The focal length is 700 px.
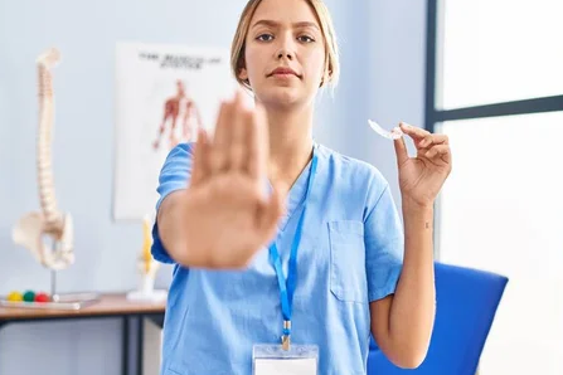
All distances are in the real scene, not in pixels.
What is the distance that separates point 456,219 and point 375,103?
27.2 inches

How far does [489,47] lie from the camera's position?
8.48 ft

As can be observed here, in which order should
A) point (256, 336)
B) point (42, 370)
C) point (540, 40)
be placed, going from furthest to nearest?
point (42, 370) → point (540, 40) → point (256, 336)

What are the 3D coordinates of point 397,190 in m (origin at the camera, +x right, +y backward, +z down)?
(0.49, -2.94, 0.01)

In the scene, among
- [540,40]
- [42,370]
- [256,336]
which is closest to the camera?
[256,336]

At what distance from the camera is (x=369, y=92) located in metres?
3.18

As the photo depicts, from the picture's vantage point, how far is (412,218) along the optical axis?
3.53 feet

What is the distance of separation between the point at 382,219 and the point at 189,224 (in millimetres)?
619

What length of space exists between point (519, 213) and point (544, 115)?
34cm

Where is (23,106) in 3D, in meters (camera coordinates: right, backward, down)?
(-0.99, -2.68, -0.31)

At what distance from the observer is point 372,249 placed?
1116 millimetres

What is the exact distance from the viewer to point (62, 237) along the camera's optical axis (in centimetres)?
251

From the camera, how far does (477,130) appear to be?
8.59 ft

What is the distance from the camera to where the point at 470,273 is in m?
1.68

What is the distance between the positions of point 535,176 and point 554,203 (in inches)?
5.3

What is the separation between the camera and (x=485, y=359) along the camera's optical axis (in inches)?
98.4

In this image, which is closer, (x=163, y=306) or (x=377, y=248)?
(x=377, y=248)

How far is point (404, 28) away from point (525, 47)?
0.67m

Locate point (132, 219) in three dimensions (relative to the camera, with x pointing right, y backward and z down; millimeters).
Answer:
(-606, -2850, 131)

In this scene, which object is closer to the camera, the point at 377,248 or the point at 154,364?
the point at 377,248

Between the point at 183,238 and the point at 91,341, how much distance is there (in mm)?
2377

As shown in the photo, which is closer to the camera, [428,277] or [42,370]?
[428,277]

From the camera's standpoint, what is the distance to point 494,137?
2.53m
